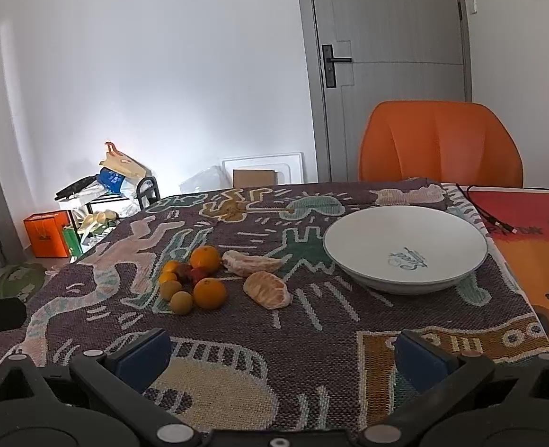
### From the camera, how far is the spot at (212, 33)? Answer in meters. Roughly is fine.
1.7 m.

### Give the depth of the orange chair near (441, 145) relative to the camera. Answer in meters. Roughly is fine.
0.9 m.

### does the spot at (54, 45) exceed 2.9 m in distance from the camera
No.

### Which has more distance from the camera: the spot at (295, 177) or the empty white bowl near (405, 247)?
The spot at (295, 177).

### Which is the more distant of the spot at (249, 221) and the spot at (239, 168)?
The spot at (239, 168).

